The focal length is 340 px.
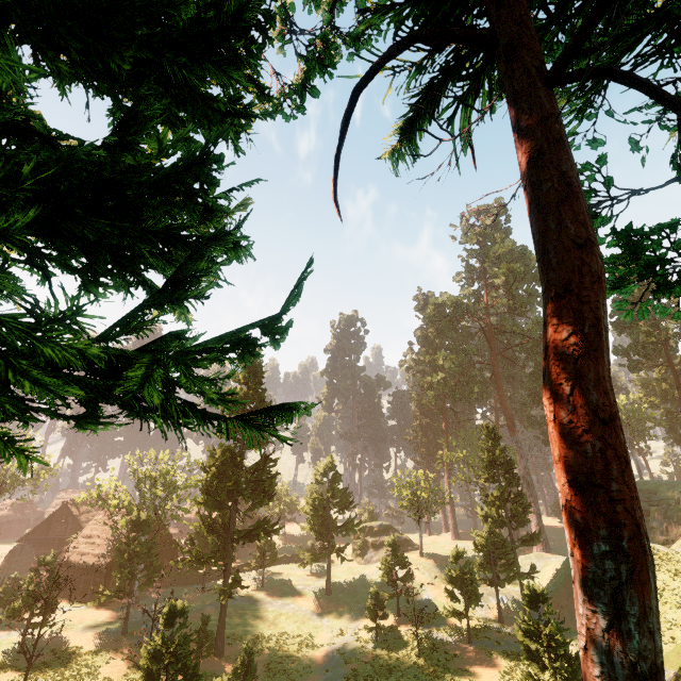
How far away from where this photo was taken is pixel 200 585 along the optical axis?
37938mm

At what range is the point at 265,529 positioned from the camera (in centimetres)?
2892

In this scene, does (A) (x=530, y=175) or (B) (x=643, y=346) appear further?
(B) (x=643, y=346)

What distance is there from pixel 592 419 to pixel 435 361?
2068 inches

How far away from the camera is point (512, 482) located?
32656mm

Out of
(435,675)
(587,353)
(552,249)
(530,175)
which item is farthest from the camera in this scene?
(435,675)

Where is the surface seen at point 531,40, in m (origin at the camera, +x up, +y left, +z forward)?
(3.92, -2.50, 4.45)

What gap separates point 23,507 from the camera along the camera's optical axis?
219 feet

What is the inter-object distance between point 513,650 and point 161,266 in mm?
33507

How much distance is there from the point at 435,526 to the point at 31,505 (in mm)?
83556

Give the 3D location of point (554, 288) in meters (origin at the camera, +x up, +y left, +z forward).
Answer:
(0.53, -2.22, 3.53)

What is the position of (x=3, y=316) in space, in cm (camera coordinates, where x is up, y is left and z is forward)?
(10, 143, 145)

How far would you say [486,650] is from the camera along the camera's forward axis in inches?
955

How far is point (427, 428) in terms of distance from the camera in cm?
6347

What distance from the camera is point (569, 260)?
3.49m

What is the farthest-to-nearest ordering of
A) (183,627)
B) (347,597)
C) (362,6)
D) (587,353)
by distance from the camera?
1. (347,597)
2. (183,627)
3. (362,6)
4. (587,353)

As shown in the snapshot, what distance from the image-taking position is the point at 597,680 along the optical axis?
251 cm

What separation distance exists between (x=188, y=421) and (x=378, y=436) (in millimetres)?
79113

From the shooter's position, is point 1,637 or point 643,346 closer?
point 1,637

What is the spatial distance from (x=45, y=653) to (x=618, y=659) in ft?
123

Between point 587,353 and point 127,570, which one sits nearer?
point 587,353

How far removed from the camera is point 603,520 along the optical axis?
2.71m

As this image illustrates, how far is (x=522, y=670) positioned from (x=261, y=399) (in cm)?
2660
